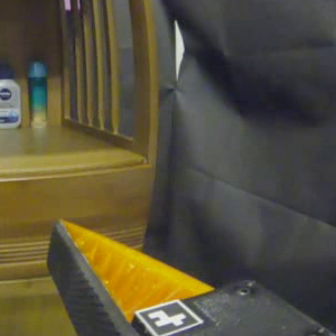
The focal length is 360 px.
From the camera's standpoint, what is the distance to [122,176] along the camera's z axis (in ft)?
1.32

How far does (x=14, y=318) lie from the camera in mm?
384

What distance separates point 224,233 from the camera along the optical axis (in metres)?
0.94

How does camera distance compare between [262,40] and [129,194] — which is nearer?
[129,194]

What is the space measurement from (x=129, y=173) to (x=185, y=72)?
2.464 ft

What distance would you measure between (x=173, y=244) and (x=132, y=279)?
39.79 inches

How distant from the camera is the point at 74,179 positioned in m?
0.37

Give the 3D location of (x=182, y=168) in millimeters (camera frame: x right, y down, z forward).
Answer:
(43, 3, 1080)

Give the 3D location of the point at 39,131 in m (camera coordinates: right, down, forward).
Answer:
(-0.224, -0.073, 0.593)

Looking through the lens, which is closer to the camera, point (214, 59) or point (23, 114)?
point (23, 114)

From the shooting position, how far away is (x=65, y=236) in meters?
0.14

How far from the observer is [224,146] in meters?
0.96

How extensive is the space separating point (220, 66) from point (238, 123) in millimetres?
175

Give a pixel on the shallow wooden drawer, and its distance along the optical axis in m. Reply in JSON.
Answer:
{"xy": [8, 219], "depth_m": 0.344}

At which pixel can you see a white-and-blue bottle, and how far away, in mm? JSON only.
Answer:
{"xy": [3, 95], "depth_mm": 589}

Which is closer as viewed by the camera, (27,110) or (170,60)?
(27,110)

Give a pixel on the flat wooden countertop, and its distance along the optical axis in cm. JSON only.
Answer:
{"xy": [43, 156], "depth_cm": 41.8}

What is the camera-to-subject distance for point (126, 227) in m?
0.42

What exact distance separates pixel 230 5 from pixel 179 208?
636mm

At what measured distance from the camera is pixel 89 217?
393 mm
